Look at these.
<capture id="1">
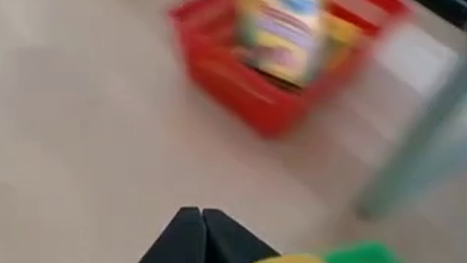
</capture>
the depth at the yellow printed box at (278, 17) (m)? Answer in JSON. {"result_m": 0.368}
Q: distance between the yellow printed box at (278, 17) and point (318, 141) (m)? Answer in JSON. {"result_m": 0.094}
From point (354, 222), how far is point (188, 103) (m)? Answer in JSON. {"result_m": 0.140}
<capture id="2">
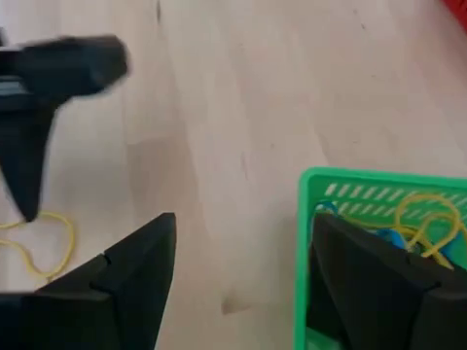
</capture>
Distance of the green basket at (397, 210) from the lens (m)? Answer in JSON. {"result_m": 0.188}
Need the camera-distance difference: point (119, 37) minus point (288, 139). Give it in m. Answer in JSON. {"result_m": 0.035}
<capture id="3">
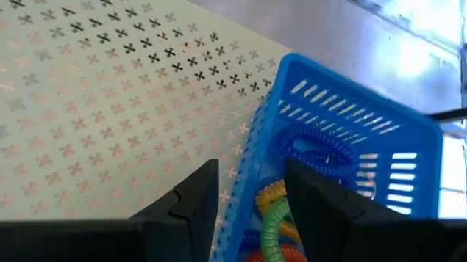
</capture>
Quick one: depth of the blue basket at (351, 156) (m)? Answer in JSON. {"result_m": 0.179}
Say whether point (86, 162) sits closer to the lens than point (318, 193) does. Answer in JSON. {"result": false}
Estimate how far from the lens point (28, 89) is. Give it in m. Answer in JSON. {"result_m": 0.126}
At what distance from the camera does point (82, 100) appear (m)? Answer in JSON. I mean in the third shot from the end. {"result_m": 0.347}
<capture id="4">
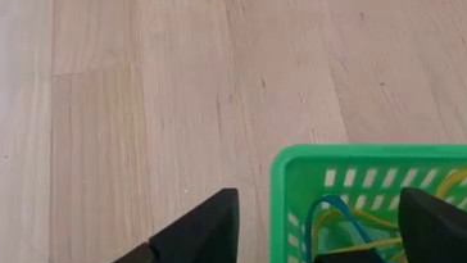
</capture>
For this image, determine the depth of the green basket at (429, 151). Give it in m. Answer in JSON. {"result_m": 0.126}
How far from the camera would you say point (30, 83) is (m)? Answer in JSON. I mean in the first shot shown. {"result_m": 0.350}
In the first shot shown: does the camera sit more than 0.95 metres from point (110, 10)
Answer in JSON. {"result": false}
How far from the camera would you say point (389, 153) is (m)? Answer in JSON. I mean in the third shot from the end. {"result_m": 0.226}
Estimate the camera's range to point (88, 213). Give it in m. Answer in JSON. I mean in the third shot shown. {"result_m": 0.125}
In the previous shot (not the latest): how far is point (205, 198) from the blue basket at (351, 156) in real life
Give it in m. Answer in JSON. {"result_m": 0.144}
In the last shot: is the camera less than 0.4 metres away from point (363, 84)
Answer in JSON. {"result": true}
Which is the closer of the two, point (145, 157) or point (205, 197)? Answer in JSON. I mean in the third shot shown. {"result": "point (205, 197)"}
